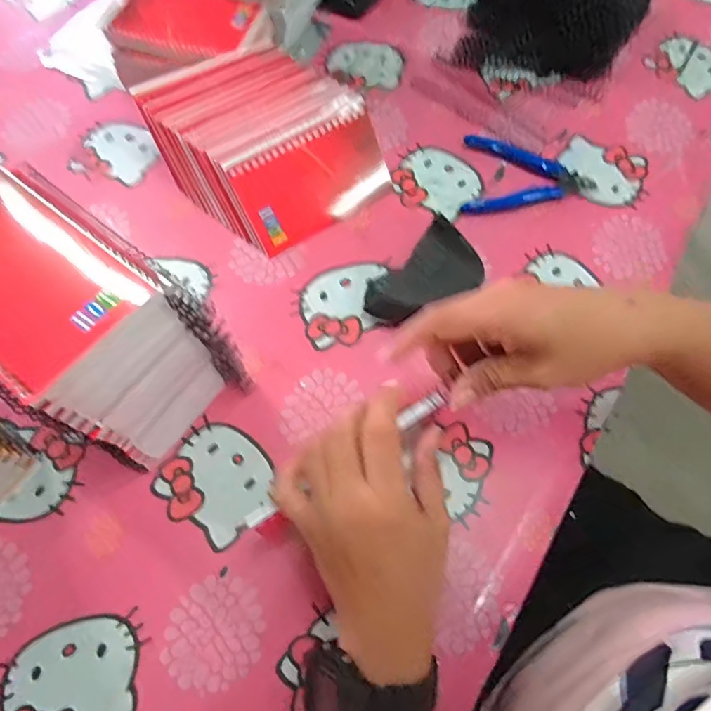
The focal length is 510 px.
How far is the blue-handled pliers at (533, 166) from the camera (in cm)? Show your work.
Edge pixels: (464, 137), (596, 186)
True span across the view: about 12.7 cm
Apparent span = sqrt((596 - 464)^2 + (186 - 137)^2) = 141 px
Depth = focal length * true span / apparent span = 510 * 12.7 / 141 = 45.9 cm
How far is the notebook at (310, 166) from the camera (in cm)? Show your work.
Edge pixels: (238, 205), (376, 137)
True span across the view: about 13.1 cm
Apparent span = sqrt((376 - 238)^2 + (205 - 137)^2) = 154 px
Depth = focal length * true span / apparent span = 510 * 13.1 / 154 = 43.4 cm
